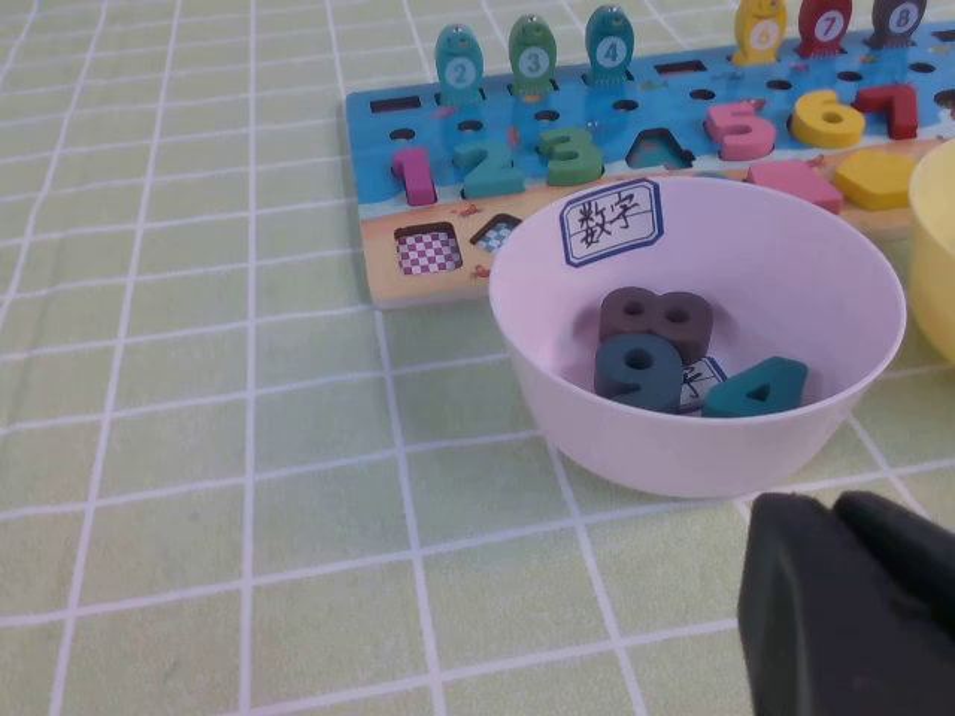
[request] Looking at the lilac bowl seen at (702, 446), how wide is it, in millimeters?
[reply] Approximately 110 millimeters.
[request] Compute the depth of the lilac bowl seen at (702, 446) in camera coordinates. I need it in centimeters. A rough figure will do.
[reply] About 24 centimeters from the camera.
